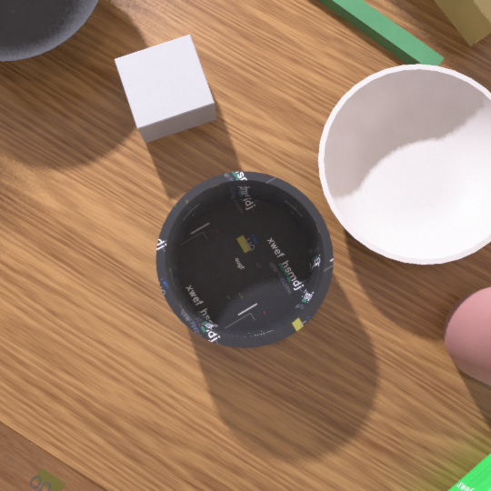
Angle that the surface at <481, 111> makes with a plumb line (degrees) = 30
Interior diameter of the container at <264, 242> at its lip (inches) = 3.3
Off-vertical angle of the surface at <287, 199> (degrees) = 3
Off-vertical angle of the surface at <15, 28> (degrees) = 90
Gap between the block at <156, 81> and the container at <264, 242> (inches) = 1.8
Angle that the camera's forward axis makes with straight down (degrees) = 7
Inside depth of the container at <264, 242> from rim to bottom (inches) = 1.4
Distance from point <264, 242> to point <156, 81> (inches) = 4.4
